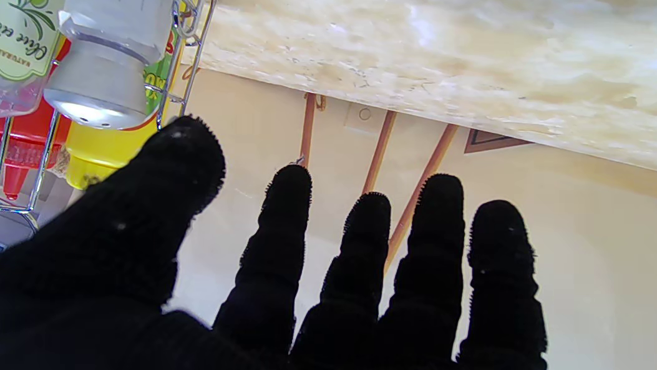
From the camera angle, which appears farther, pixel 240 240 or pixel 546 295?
pixel 240 240

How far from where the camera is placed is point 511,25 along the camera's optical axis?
160mm

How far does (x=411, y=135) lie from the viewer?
39.5 cm

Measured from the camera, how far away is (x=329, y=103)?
419mm

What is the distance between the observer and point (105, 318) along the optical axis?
5.1 cm

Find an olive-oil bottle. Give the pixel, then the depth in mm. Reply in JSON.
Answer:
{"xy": [9, 23], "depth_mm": 126}

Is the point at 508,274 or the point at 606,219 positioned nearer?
the point at 508,274

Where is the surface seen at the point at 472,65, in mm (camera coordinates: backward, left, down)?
(-212, -87, -73)

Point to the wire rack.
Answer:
(2, 205)

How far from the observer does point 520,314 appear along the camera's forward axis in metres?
0.111

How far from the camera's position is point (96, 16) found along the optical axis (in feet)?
0.393

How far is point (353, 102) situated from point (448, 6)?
0.761 ft

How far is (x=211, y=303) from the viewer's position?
415 millimetres

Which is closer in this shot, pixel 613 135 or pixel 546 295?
pixel 613 135

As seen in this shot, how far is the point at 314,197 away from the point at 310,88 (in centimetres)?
12.8

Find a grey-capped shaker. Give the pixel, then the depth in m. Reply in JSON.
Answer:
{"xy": [102, 48], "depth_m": 0.127}

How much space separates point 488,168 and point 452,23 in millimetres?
236

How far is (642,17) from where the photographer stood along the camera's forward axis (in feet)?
0.432

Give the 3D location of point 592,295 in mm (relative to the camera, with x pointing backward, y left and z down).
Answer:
(-340, -254, 106)

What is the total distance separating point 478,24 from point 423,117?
0.747ft
